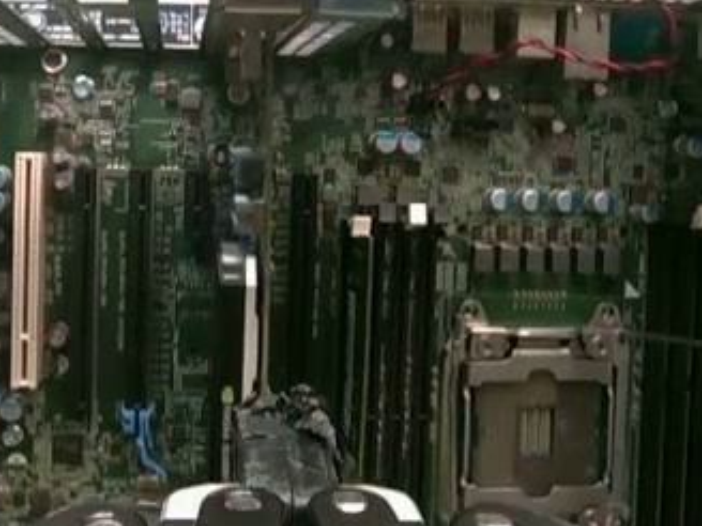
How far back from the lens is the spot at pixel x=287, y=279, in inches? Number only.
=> 12.8
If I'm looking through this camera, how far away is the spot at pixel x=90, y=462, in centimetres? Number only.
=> 32.0
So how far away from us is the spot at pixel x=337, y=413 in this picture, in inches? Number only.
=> 13.2
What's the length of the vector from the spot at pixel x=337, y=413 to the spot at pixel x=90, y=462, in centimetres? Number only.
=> 9.6
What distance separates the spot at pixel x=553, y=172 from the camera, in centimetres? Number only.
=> 34.2
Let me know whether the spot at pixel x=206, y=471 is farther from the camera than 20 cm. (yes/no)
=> Yes
